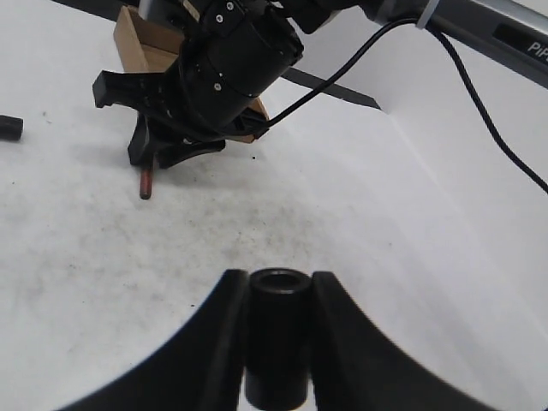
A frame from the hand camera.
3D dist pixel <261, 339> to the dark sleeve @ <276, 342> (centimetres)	0.4
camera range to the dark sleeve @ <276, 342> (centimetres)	10.5
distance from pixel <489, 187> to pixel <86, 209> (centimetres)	67.8
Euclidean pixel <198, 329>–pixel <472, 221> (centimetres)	78.8
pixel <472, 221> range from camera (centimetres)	77.6
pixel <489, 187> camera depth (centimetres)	75.7
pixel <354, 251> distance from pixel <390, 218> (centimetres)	13.8
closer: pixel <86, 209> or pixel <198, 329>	pixel <198, 329>
